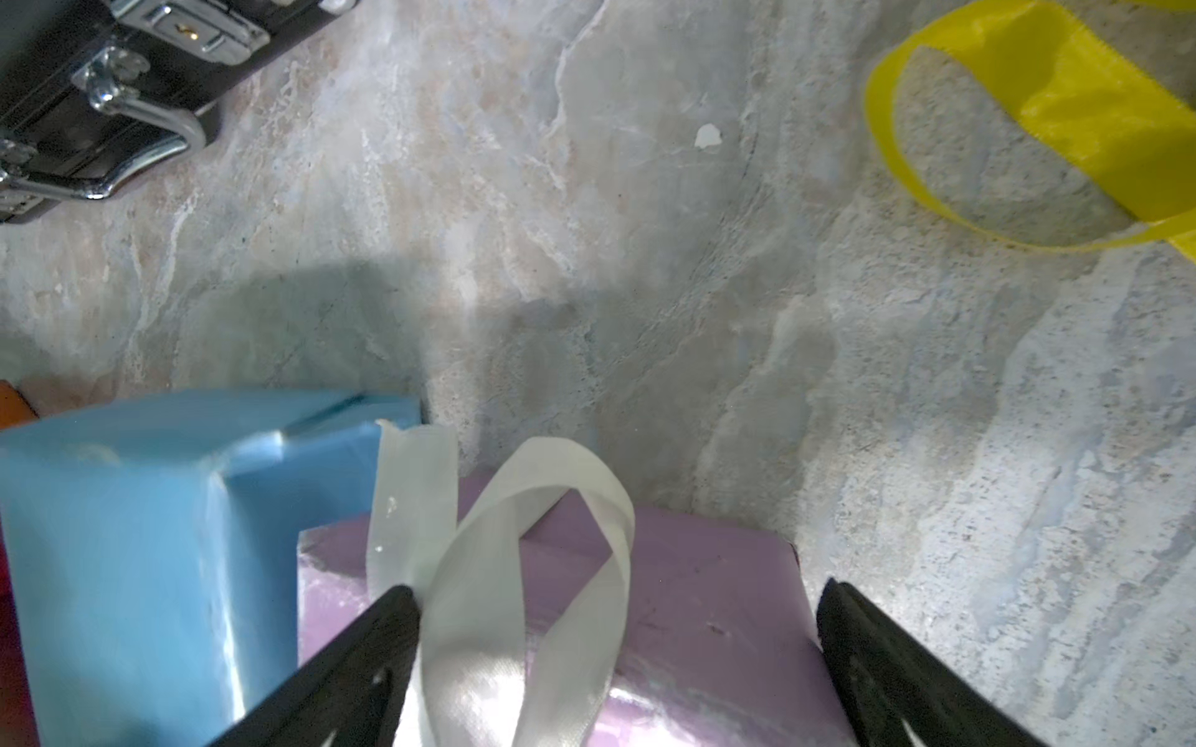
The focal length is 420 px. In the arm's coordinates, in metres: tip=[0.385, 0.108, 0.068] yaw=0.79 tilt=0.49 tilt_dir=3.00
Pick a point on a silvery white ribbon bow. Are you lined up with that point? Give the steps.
Silvery white ribbon bow: at (471, 704)
Going straight down, the gripper lands at: (611, 608)
Gap right in the image: about -0.023 m
Gap up in the image: about -0.012 m
Image right, in the arm's axes = (cos(yaw), sin(yaw)) = (cos(0.79), sin(0.79)) = (0.704, 0.710)
Image up, in the arm's axes = (-sin(yaw), cos(yaw)) = (-0.710, 0.704)
Move = gap right * image right + gap up * image up = -0.023 * (0.704, 0.710) + (-0.012) * (-0.710, 0.704) = (-0.008, -0.025) m
Goal = tip + move = (0.385, 0.108) + (-0.008, -0.025) = (0.377, 0.083) m
Length of the move = sqrt((-0.008)^2 + (-0.025)^2) = 0.026 m
Lined up (within 0.02 m)? 0.026 >= 0.02, so no
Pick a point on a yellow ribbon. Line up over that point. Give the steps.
Yellow ribbon: at (1073, 91)
Going straight down, the gripper lands at: (611, 608)
Gap right in the image: about 0.109 m
Gap up in the image: about 0.119 m
Image right, in the arm's axes = (cos(yaw), sin(yaw)) = (cos(0.79), sin(0.79)) = (0.704, 0.710)
Image up, in the arm's axes = (-sin(yaw), cos(yaw)) = (-0.710, 0.704)
Move = gap right * image right + gap up * image up = 0.109 * (0.704, 0.710) + 0.119 * (-0.710, 0.704) = (-0.008, 0.161) m
Goal = tip + move = (0.385, 0.108) + (-0.008, 0.161) = (0.377, 0.269) m
Length of the move = sqrt((-0.008)^2 + 0.161^2) = 0.161 m
Lined up to begin with (within 0.02 m)? 0.161 >= 0.02, so no
